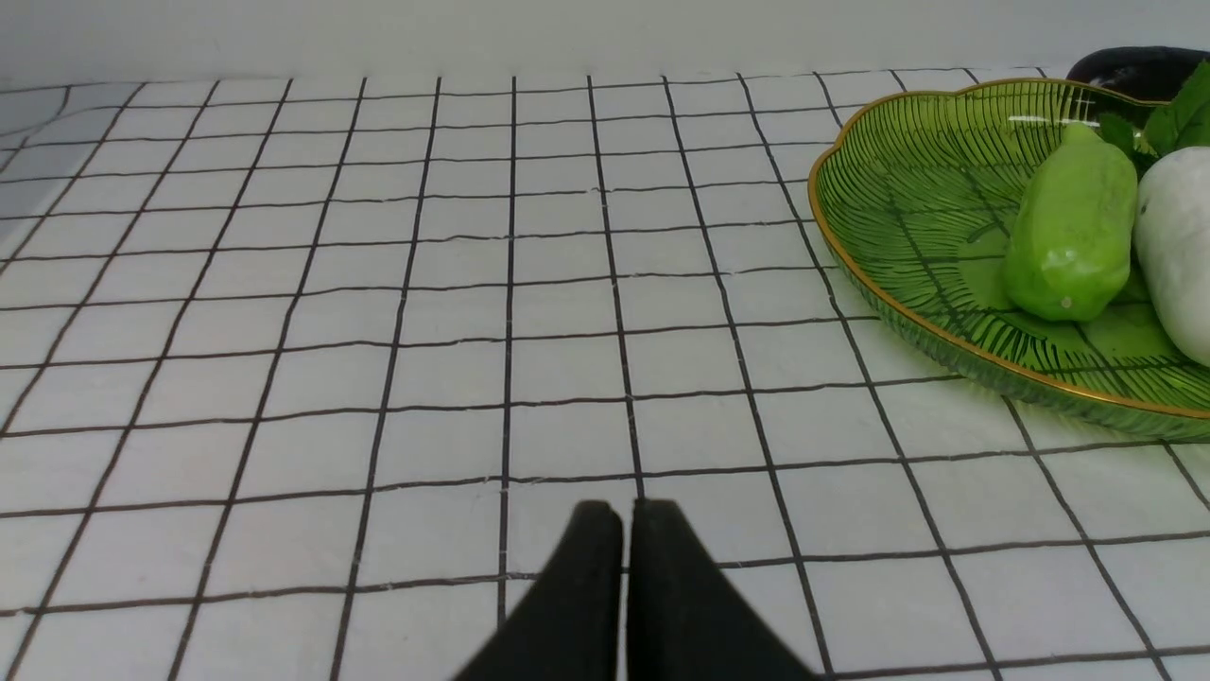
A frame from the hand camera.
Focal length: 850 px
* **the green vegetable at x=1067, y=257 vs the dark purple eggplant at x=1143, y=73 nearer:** green vegetable
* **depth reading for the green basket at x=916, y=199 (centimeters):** 42.1
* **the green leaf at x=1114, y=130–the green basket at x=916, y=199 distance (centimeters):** 10.7
